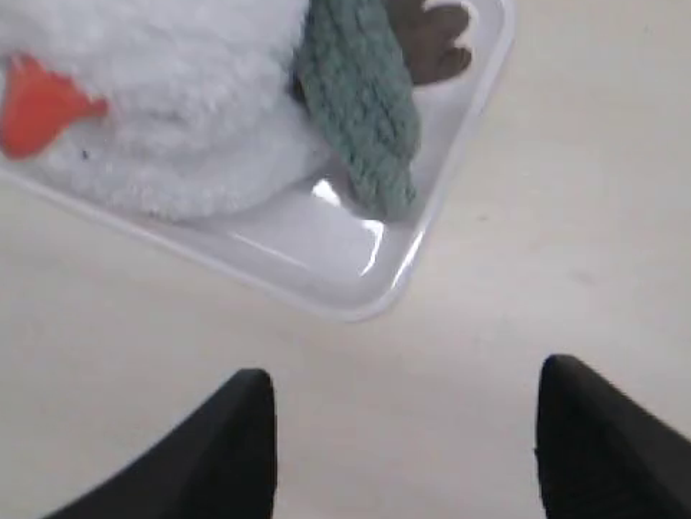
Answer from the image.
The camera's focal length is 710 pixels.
the camera and the spot at pixel (111, 403) less than 60 centimetres apart? Yes or no?
Yes

the camera and the spot at pixel (19, 131) less than 32 centimetres apart? Yes or no?
Yes

the camera and the spot at pixel (688, 453) less than 10 centimetres apart? Yes or no?
Yes

the camera and the spot at pixel (681, 6) less than 80 centimetres apart? Yes or no?
Yes

the camera and the spot at pixel (121, 16) less than 20 centimetres apart? Yes or no?
Yes

the camera and the spot at pixel (681, 214) less than 84 centimetres apart? Yes or no?
Yes

How far is the spot at pixel (474, 3) from me, looking through this camera in centimetres? Tell me briefly.
Looks like 35.9 centimetres.

